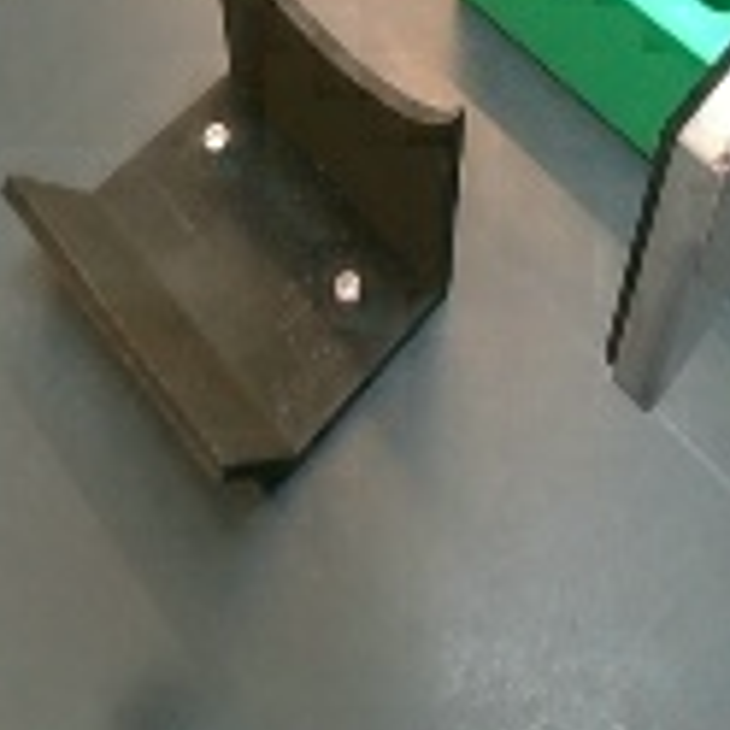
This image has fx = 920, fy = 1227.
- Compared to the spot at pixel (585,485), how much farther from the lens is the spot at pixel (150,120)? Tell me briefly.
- 6.7 cm.
